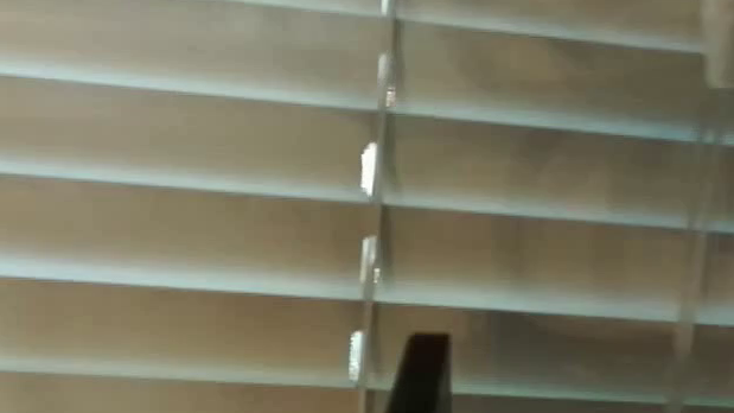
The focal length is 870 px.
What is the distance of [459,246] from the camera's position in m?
0.18

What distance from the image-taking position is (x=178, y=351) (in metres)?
0.18

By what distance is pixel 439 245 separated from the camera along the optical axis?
7.08 inches

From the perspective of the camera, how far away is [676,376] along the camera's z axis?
0.18 m

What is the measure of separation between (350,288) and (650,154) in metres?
0.07

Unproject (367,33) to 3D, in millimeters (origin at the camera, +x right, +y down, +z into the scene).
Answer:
(1, -35, 183)

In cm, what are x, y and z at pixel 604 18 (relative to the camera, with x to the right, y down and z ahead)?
(5.0, -4.0, 18.3)

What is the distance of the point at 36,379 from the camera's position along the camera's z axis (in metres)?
0.18

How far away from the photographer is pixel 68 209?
0.595 feet

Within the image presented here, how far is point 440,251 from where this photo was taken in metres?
0.18

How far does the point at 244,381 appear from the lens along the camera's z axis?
0.18 metres

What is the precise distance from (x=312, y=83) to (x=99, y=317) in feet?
0.20

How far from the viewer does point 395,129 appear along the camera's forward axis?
18.1 centimetres

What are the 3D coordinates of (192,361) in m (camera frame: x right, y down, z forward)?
(-0.034, 0.031, 0.180)

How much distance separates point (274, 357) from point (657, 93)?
0.320 ft

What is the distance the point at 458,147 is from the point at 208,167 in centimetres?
5.0

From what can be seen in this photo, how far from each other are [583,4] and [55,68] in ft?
0.35

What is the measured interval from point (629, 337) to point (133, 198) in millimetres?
104
